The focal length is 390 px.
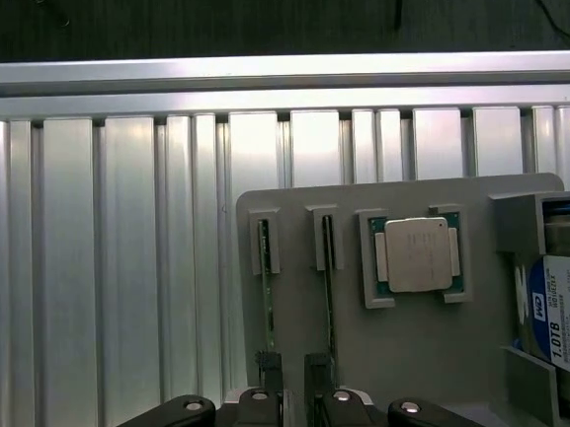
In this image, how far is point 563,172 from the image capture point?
0.258 metres

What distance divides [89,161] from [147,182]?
0.040m

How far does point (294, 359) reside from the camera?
235 mm

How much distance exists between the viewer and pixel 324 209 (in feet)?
0.722

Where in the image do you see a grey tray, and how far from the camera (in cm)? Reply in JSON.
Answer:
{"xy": [404, 343], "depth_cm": 23.9}

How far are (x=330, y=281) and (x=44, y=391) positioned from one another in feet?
0.632

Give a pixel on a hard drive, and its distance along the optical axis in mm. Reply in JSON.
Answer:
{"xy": [563, 319], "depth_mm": 201}

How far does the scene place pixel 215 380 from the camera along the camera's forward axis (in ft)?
0.791

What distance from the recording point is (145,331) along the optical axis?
0.790ft

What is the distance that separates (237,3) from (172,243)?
3.536 ft

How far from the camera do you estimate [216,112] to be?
9.87 inches

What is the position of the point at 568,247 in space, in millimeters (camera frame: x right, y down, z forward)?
(142, 17, 196)

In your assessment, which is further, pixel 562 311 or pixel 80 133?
pixel 80 133

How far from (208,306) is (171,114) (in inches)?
4.93

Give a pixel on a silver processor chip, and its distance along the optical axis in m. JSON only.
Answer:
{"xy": [416, 254], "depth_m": 0.229}

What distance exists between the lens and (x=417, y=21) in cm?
115.4

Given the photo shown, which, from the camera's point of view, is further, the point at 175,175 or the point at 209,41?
the point at 209,41

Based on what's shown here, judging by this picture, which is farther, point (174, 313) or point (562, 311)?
point (174, 313)

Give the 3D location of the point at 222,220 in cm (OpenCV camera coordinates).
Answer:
(-4.0, 0.4, 24.7)

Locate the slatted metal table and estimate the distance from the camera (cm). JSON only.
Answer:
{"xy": [106, 274], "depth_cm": 24.2}

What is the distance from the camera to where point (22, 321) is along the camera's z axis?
0.778ft
